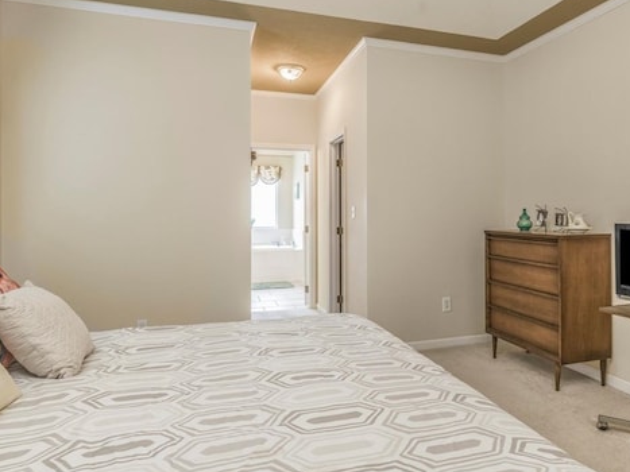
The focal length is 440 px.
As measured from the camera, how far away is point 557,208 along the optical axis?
3.48 m

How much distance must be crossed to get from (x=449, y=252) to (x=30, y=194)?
10.9 ft

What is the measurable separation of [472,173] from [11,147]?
144 inches

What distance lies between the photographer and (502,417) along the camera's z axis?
1207mm

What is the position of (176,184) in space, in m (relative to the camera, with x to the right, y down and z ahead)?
(-1.05, -0.40, 3.51)

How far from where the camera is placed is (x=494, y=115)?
162 inches

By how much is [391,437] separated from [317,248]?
469cm

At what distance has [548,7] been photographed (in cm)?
311

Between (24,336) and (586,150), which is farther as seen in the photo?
(586,150)

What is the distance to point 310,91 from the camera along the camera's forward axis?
17.5 feet

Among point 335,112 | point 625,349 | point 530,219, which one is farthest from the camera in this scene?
point 335,112

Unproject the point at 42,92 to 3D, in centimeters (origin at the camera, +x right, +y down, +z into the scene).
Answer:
(-189, -101, 329)

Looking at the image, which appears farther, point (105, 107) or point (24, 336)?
point (105, 107)

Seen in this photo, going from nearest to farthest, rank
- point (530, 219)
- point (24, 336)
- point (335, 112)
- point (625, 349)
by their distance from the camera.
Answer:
point (24, 336), point (625, 349), point (530, 219), point (335, 112)

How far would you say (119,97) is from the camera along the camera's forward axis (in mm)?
3401

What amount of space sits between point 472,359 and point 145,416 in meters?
3.01

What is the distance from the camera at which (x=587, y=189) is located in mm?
3181

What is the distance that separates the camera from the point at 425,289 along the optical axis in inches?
157

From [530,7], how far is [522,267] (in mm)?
1970

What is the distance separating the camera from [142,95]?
135 inches

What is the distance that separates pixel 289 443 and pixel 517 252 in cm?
281

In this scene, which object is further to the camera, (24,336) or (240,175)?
(240,175)

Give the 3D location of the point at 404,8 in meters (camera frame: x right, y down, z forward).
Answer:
(0.69, -1.74, 3.31)
